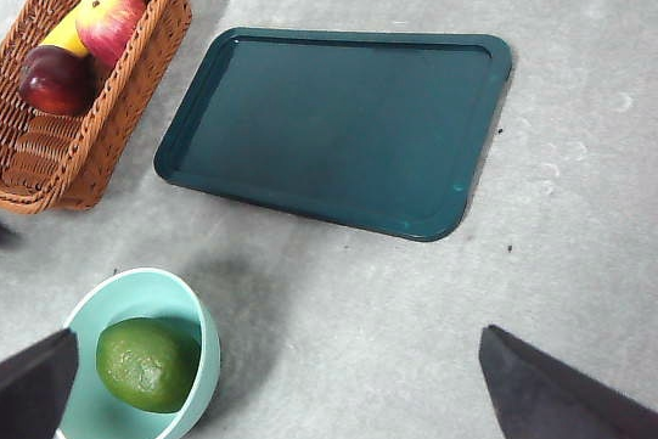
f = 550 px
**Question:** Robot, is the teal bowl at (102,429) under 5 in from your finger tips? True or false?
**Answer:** False.

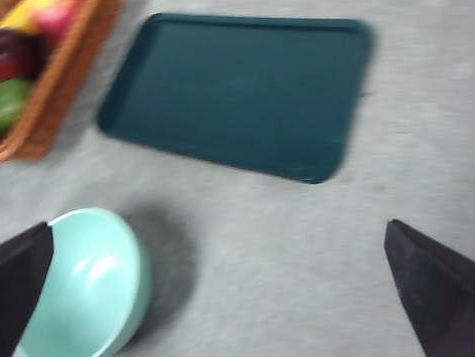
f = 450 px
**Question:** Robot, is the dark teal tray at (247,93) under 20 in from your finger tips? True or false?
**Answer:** True.

